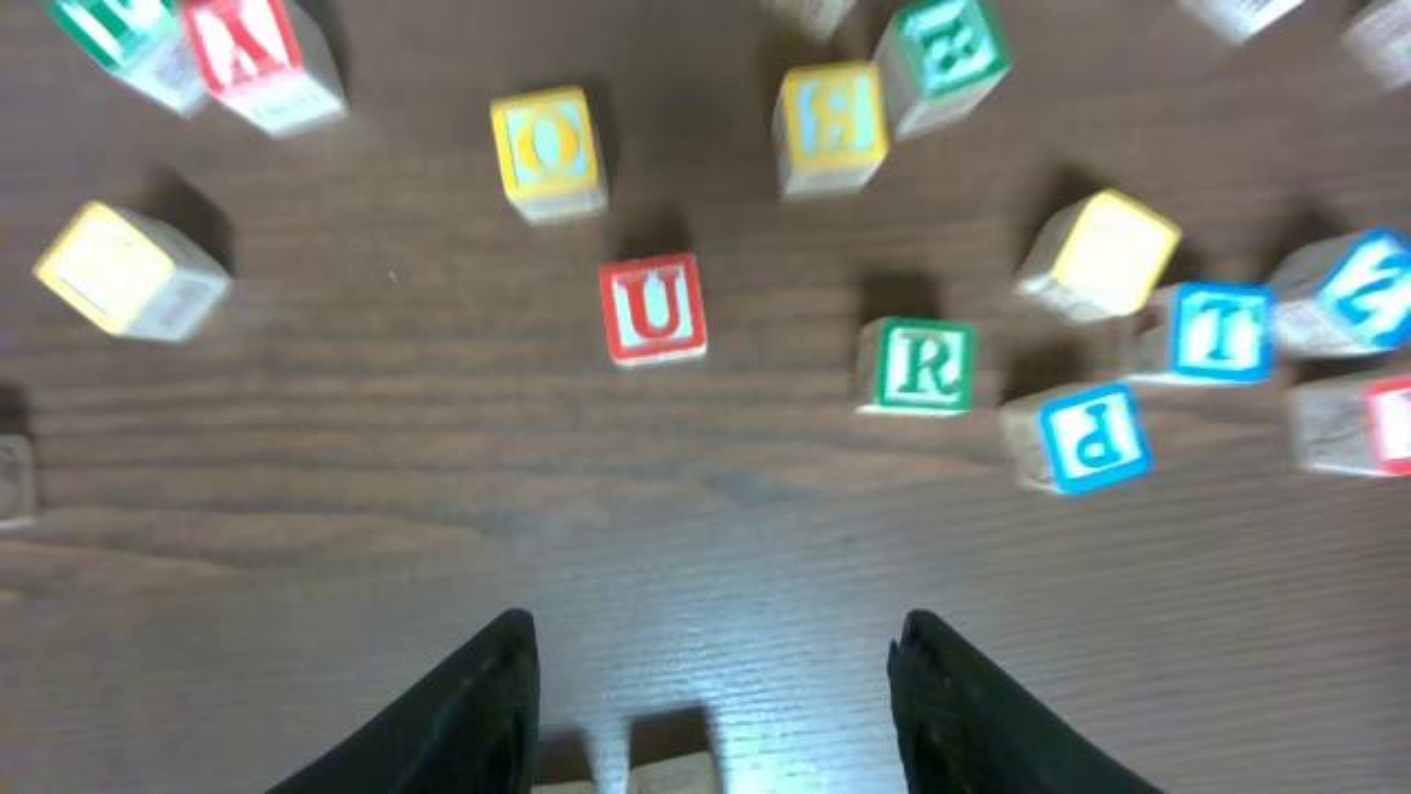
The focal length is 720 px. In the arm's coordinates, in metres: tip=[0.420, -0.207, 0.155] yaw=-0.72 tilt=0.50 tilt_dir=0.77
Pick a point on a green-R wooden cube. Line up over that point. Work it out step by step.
Green-R wooden cube: pixel (913, 351)
Spot straight below the gripper: (685, 515)
Gap right in the image ≈ 0.069 m
Gap up in the image ≈ 0.055 m
Image right, in the arm's axes = (cos(yaw), sin(yaw)) = (cos(-0.72), sin(-0.72)) = (0.752, -0.659)
Image up, in the arm's axes = (-sin(yaw), cos(yaw)) = (0.659, 0.752)
Move = gap right × image right + gap up × image up = 0.069 × (0.752, -0.659) + 0.055 × (0.659, 0.752) = (0.088, -0.004) m
New position = tip + move = (0.420, -0.207) + (0.088, -0.004) = (0.508, -0.211) m
Length of the move = √(0.088² + (-0.004)²) = 0.088 m
Lined up already (within 0.02 m)? 0.088 ≥ 0.02, so no
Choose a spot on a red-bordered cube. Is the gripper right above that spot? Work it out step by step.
Red-bordered cube: pixel (653, 309)
Spot straight below the gripper: (685, 515)
Gap right in the image ≈ -0.012 m
Gap up in the image ≈ 0.067 m
Image right, in the arm's axes = (cos(yaw), sin(yaw)) = (cos(-0.72), sin(-0.72)) = (0.752, -0.659)
Image up, in the arm's axes = (-sin(yaw), cos(yaw)) = (0.659, 0.752)
Move = gap right × image right + gap up × image up = -0.012 × (0.752, -0.659) + 0.067 × (0.659, 0.752) = (0.035, 0.058) m
New position = tip + move = (0.420, -0.207) + (0.035, 0.058) = (0.455, -0.149) m
Length of the move = √(0.035² + 0.058²) = 0.068 m
Lined up (within 0.02 m)? 0.068 ≥ 0.02, so no
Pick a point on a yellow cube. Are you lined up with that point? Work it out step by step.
Yellow cube: pixel (545, 140)
Spot straight below the gripper: (685, 515)
Gap right in the image ≈ -0.045 m
Gap up in the image ≈ 0.117 m
Image right, in the arm's axes = (cos(yaw), sin(yaw)) = (cos(-0.72), sin(-0.72)) = (0.752, -0.659)
Image up, in the arm's axes = (-sin(yaw), cos(yaw)) = (0.659, 0.752)
Move = gap right × image right + gap up × image up = -0.045 × (0.752, -0.659) + 0.117 × (0.659, 0.752) = (0.043, 0.118) m
New position = tip + move = (0.420, -0.207) + (0.043, 0.118) = (0.463, -0.089) m
Length of the move = √(0.043² + 0.118²) = 0.126 m
Lined up (within 0.02 m)? 0.126 ≥ 0.02, so no
